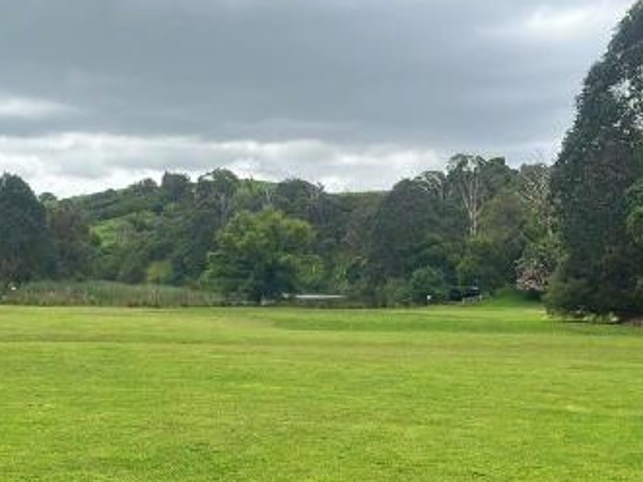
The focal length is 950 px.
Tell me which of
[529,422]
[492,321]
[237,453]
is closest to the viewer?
[237,453]

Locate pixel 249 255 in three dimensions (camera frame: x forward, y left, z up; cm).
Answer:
(7602, 583, -118)

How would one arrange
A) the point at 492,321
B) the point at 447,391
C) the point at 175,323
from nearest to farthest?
1. the point at 447,391
2. the point at 175,323
3. the point at 492,321

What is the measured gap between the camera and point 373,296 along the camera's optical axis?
78.5 m

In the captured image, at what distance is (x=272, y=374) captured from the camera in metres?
17.5

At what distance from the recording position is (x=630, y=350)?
86.2 feet

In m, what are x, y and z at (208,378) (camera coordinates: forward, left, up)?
(16.53, 1.99, -2.41)

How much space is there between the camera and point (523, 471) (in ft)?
31.3

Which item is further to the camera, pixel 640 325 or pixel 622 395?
pixel 640 325

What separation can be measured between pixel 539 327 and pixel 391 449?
30.0 m

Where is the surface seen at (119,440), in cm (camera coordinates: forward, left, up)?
(1040, 226, -223)

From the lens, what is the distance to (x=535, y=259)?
72.8 meters

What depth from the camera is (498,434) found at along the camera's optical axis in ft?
37.9

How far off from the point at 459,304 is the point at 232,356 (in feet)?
190

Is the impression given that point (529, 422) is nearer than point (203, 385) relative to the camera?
Yes

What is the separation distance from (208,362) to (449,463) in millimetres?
10223

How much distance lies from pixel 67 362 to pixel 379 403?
7.51 m

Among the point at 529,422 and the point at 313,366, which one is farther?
the point at 313,366

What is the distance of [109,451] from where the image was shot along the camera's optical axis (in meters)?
9.75

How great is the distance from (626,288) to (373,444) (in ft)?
128

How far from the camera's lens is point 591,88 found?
50595 mm

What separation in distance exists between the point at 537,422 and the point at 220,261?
6526cm

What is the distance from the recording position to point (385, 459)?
992 cm
